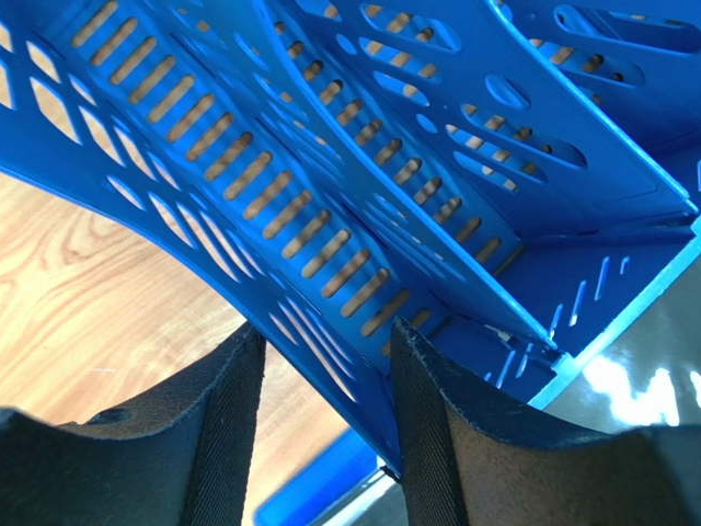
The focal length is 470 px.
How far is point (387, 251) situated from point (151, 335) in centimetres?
13.4

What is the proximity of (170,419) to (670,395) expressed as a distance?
0.267m

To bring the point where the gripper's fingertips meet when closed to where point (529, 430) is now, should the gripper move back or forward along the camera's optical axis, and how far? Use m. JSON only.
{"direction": "back", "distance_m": 0.083}

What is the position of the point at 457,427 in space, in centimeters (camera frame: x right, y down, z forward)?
(1.6, 2.5, 7.2)

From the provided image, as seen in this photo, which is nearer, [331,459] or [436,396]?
[436,396]

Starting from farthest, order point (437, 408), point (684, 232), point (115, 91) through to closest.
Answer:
point (115, 91) → point (684, 232) → point (437, 408)

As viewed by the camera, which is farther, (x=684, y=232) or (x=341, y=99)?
(x=341, y=99)

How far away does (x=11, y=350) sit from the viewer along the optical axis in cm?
24.7

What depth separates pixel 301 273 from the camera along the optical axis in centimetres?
24.4

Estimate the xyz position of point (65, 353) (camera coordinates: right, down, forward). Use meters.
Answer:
(-0.155, 0.049, 0.248)

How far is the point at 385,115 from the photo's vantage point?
235 mm

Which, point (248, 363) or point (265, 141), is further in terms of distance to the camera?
point (265, 141)

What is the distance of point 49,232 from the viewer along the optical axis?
0.813 feet

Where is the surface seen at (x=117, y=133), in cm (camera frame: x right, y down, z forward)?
(-10.8, -6.0, 21.4)

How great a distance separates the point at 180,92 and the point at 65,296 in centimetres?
12.5

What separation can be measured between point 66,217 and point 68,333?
63 mm

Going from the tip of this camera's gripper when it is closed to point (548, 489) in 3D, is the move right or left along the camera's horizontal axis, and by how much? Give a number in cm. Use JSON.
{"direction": "right", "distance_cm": 2.8}

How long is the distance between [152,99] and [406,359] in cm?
19.9

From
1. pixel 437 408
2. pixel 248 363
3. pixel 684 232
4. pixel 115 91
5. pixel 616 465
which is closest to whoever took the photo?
pixel 616 465

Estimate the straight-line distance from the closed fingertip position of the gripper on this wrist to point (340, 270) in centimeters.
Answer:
9.8

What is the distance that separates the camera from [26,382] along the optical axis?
248 mm

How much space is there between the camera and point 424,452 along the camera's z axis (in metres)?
0.095

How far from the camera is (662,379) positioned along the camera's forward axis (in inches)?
9.80

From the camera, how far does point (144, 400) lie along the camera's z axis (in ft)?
0.270

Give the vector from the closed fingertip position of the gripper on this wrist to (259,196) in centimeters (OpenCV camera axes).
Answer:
(-4.0, -5.4, 9.5)

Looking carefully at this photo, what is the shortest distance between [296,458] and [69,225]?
0.176 m

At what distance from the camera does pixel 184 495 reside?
6.6 centimetres
